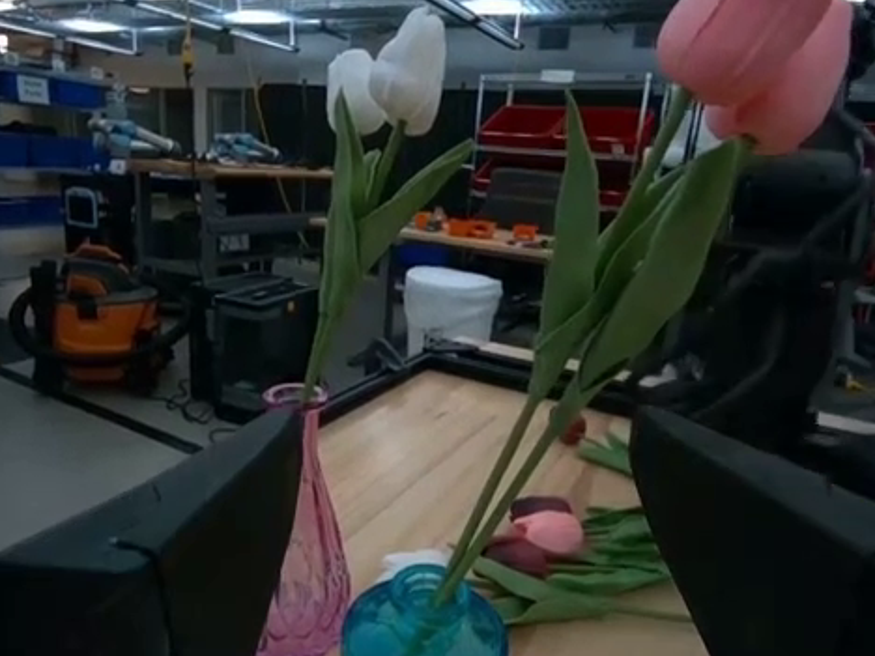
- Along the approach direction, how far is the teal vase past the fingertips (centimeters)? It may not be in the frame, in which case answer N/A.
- Around 9.9 centimetres forward.
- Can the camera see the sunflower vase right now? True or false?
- False
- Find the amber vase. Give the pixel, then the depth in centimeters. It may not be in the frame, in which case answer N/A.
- N/A
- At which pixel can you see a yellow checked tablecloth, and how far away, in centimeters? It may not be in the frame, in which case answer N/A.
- N/A
